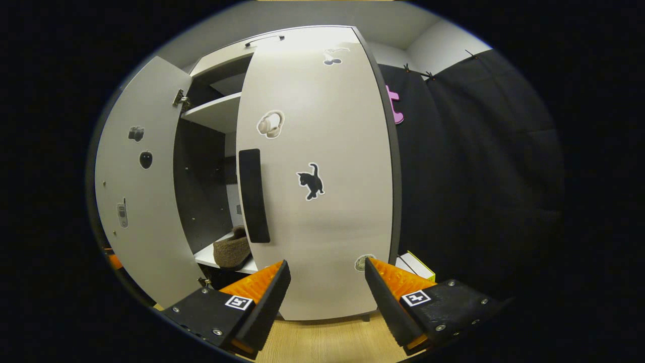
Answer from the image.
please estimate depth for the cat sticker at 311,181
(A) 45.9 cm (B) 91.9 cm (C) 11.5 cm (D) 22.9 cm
(D) 22.9 cm
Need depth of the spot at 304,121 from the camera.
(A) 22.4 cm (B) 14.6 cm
(A) 22.4 cm
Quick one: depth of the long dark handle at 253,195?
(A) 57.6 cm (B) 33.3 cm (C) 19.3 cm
(C) 19.3 cm
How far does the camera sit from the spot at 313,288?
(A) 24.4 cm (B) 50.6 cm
(A) 24.4 cm
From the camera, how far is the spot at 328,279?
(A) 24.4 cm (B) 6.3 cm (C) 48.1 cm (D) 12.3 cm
(A) 24.4 cm
